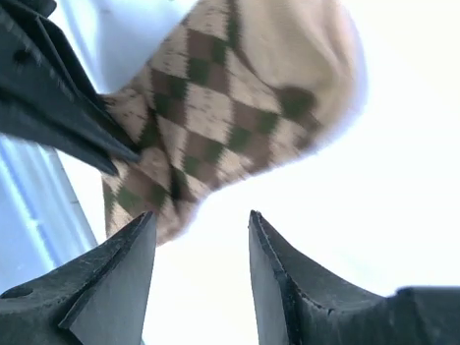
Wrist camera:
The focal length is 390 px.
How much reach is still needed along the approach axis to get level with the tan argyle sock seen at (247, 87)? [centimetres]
5.9 centimetres
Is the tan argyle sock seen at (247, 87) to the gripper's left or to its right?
right
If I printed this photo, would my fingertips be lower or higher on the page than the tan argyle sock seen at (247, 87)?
lower
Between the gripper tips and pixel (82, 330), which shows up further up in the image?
the gripper tips
